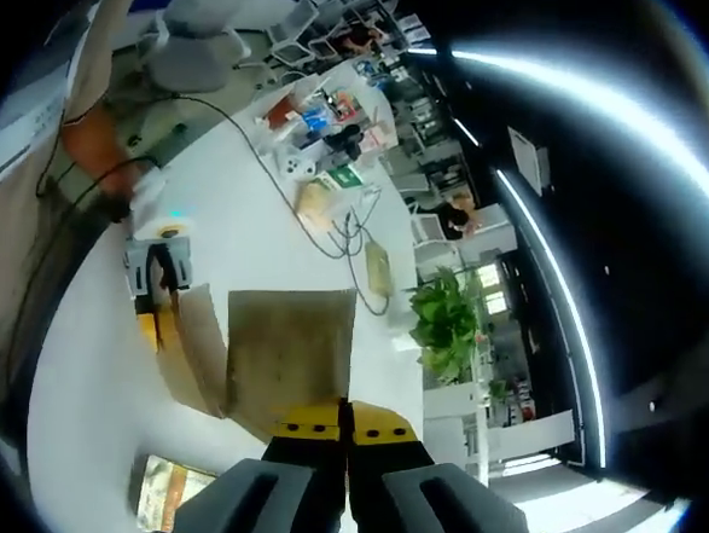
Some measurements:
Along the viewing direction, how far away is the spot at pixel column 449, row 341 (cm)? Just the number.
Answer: 73
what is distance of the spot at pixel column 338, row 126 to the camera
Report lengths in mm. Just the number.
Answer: 977
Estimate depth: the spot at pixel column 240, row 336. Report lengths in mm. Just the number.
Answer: 155
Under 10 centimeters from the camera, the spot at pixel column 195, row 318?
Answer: no
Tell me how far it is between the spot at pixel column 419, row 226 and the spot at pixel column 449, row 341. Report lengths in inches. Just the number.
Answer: 105
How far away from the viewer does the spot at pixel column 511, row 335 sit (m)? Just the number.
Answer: 5.02
